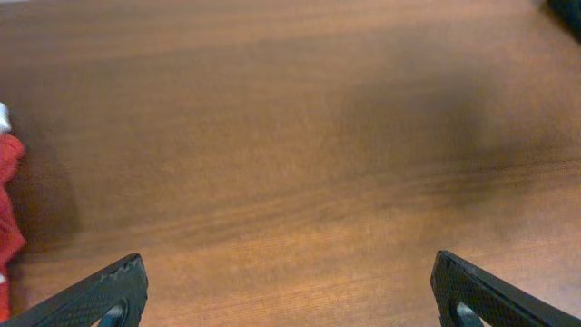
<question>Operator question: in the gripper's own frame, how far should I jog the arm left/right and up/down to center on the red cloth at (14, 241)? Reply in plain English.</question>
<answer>In the gripper frame, pointing the fingers straight at the red cloth at (14, 241) calls for a shift of 264mm to the left and 117mm down.</answer>
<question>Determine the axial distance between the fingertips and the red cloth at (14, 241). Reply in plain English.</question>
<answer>The fingertips would come level with the red cloth at (14, 241) after a forward move of 146mm.</answer>
